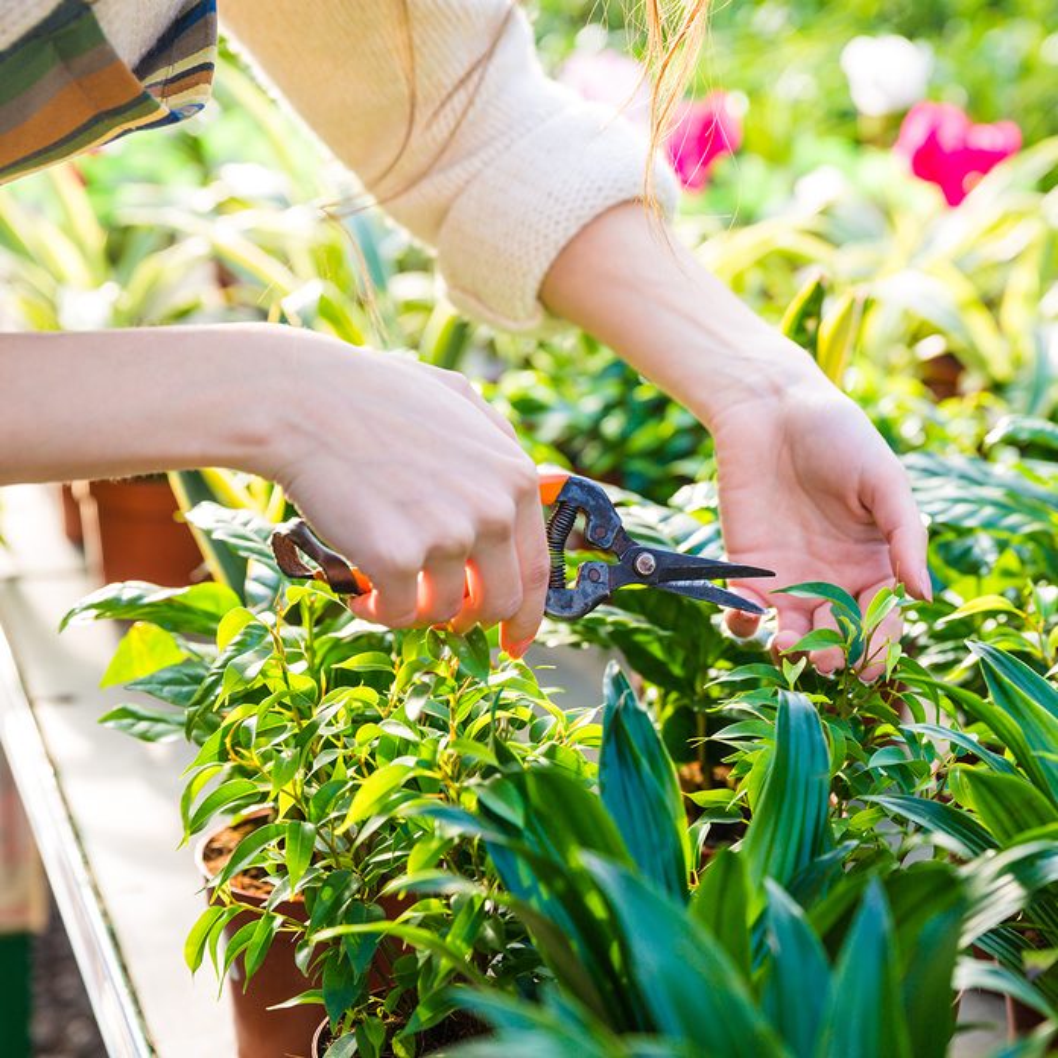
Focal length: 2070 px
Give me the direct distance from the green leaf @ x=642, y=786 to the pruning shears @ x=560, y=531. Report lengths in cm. roughly 17.0 centimetres
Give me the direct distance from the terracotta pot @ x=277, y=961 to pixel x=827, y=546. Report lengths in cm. roughly 29.2 centimetres
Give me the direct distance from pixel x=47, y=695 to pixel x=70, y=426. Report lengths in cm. roughly 46.9 centimetres
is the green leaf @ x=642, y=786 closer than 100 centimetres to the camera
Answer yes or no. yes
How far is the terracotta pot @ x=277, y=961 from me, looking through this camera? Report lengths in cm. roughly 76.5 centimetres
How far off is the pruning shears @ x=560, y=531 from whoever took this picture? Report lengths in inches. roughly 31.6 inches
